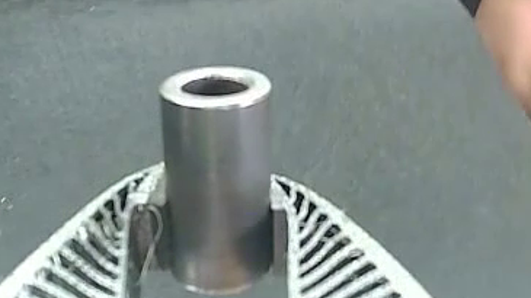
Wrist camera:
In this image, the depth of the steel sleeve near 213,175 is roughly 5 in.
